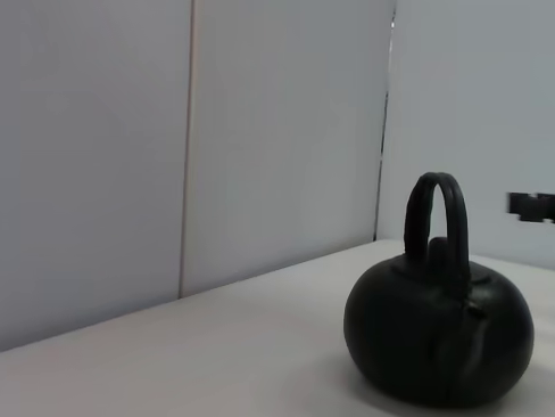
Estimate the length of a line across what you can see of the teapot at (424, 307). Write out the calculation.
Physical span ≈ 11.6 cm
Edges: (349, 352), (490, 269)
Span in pixels = √((490 − 349)² + (352 − 269)²) = 164 px
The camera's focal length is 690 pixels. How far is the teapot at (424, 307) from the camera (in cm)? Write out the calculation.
Depth = focal length × physical span / span in pixels = 690 × 11.6 / 164 = 48.8 cm
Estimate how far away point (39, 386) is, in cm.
47.4
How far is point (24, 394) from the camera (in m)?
0.461
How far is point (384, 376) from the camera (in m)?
0.478
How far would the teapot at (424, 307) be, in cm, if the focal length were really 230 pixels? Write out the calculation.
Depth = focal length × physical span / span in pixels = 230 × 11.6 / 164 = 16.3 cm
